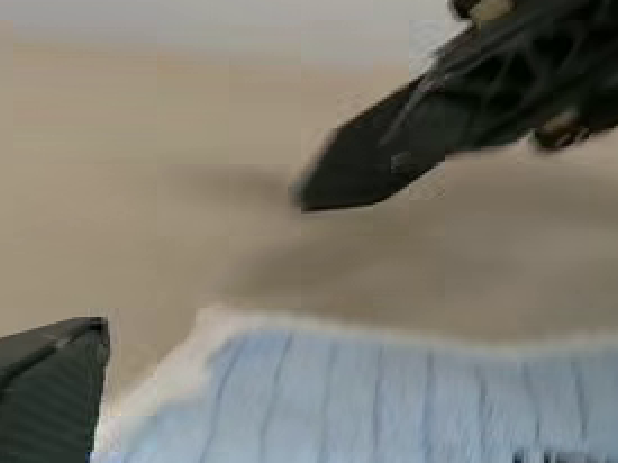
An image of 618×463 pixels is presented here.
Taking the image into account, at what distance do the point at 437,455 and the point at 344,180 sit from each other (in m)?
0.08

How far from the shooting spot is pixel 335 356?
290 millimetres

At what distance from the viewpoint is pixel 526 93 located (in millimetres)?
250

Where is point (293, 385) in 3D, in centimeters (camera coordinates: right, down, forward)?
(-0.5, 4.7, 26.9)

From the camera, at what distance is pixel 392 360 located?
0.29m

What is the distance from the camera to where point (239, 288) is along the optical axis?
0.33m

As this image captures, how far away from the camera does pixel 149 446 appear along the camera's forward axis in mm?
233

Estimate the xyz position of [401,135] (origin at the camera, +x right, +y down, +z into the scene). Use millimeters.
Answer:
(26, -27, 252)

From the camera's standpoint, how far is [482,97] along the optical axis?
0.25 meters

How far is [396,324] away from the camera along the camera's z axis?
31.4 centimetres

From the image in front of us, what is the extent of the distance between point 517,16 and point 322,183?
0.07 meters

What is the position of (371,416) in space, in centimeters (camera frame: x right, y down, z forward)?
(1.9, 5.5, 26.0)

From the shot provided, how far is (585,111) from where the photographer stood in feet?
0.90

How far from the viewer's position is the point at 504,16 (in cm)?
25.6
